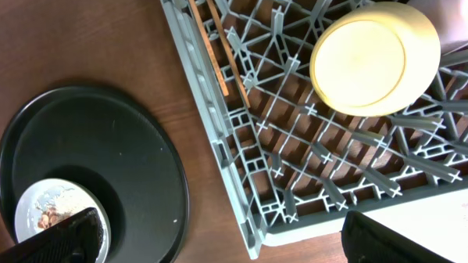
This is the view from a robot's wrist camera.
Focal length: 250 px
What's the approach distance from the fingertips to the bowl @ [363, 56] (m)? 0.173 m
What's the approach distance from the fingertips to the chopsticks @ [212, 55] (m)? 0.283 m
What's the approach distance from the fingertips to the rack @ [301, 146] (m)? 0.243 m
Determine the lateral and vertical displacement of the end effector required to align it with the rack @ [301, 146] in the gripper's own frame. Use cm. 11.1 cm right, then 9.8 cm down
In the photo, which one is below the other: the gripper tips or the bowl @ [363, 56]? the gripper tips
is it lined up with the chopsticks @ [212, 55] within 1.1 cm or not no
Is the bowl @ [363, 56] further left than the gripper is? no
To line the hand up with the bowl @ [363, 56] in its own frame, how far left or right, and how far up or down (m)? 0.134 m right, then 0.035 m up
